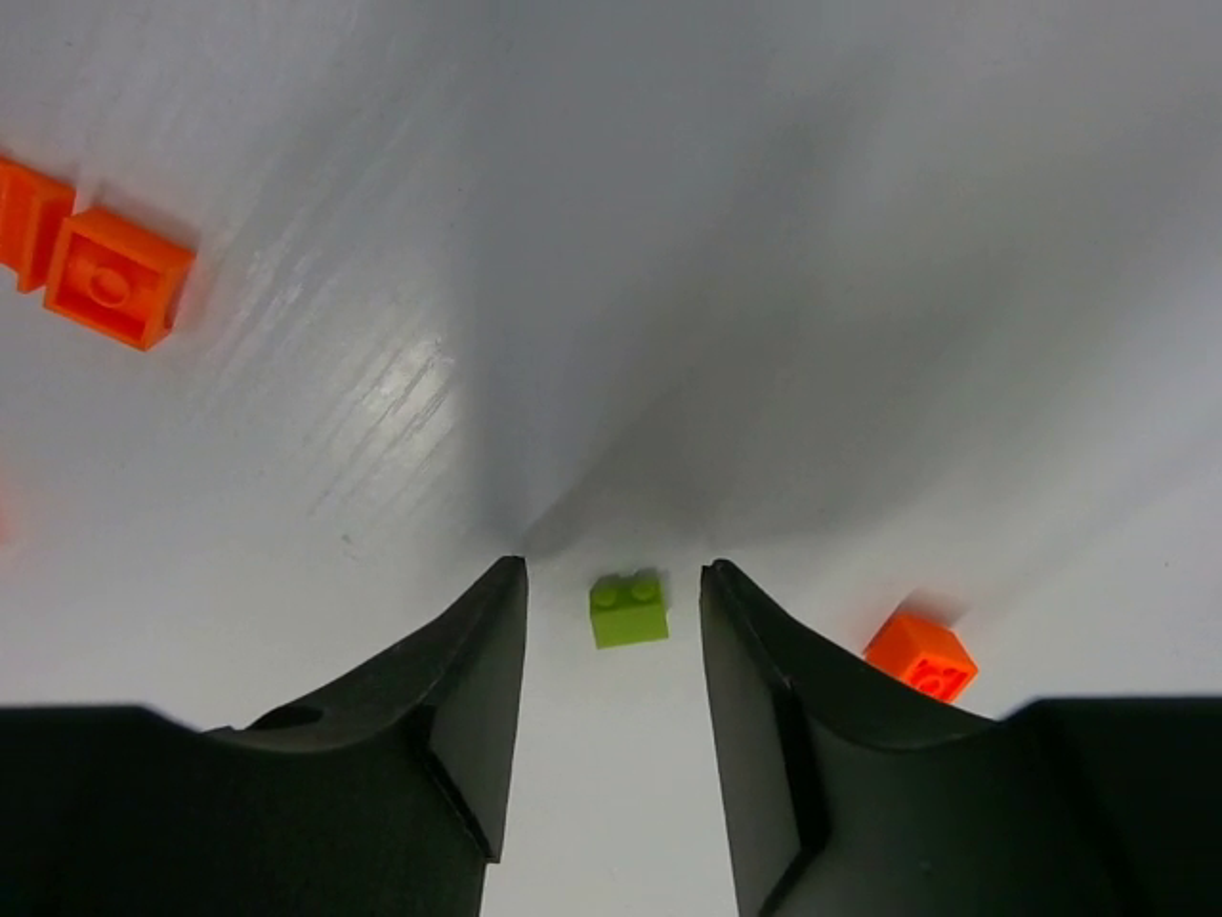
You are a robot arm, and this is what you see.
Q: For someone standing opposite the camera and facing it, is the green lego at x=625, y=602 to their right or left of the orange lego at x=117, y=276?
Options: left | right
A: left
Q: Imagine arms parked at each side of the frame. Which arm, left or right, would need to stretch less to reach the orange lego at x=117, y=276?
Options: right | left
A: left
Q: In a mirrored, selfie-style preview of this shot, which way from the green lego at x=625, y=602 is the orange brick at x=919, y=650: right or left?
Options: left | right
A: left
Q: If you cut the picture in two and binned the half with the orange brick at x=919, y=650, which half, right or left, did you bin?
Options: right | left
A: right
